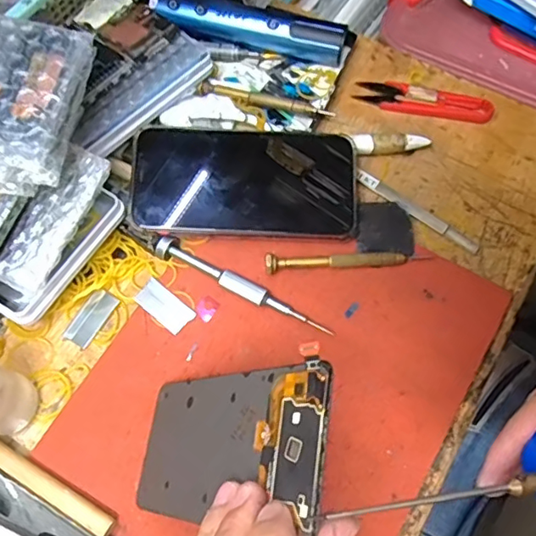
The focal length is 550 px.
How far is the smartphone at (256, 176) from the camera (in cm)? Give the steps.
Opposite edges: (131, 179), (356, 186)
True span across the view ≈ 15.1 cm
Apparent span = sqrt((356 - 131)^2 + (186 - 179)^2) = 225 px
Depth = focal length * true span / apparent span = 550 * 15.1 / 225 = 36.9 cm
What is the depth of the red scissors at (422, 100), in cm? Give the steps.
Opposite edges: (352, 95), (493, 115)
True span across the view ≈ 10.9 cm
Apparent span = sqrt((493 - 352)^2 + (115 - 95)^2) = 142 px
Depth = focal length * true span / apparent span = 550 * 10.9 / 142 = 42.2 cm
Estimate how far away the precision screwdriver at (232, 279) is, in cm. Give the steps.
Opposite edges: (155, 244), (332, 332)
True span across the view ≈ 12.7 cm
Apparent span = sqrt((332 - 155)^2 + (332 - 244)^2) = 198 px
Depth = focal length * true span / apparent span = 550 * 12.7 / 198 = 35.3 cm
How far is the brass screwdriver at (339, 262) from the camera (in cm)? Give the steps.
Opposite edges: (264, 260), (430, 258)
True span across the view ≈ 10.9 cm
Apparent span = sqrt((430 - 264)^2 + (260 - 258)^2) = 166 px
Depth = focal length * true span / apparent span = 550 * 10.9 / 166 = 36.1 cm
